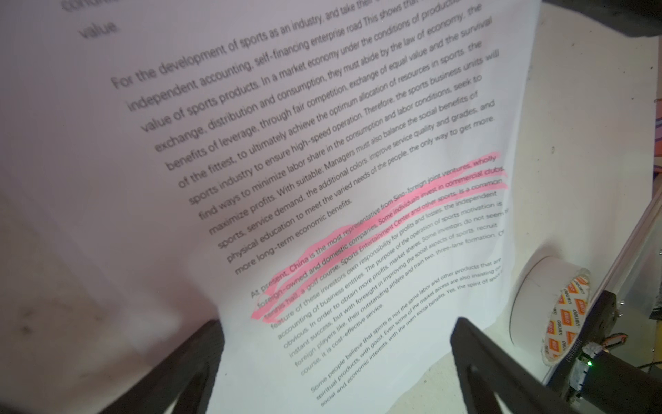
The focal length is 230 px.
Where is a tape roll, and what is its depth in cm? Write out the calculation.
Position in the image: (550, 306)
Edge pixels: (530, 353), (570, 263)
Span in pixels = sqrt((570 - 530)^2 + (353 - 263)^2) = 98 px
True span: about 8.2 cm
Distance = focal length * true span / span in pixels = 230 * 8.2 / 98 = 19.2 cm
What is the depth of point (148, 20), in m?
0.069
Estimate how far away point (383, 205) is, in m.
0.120
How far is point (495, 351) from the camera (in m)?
0.075
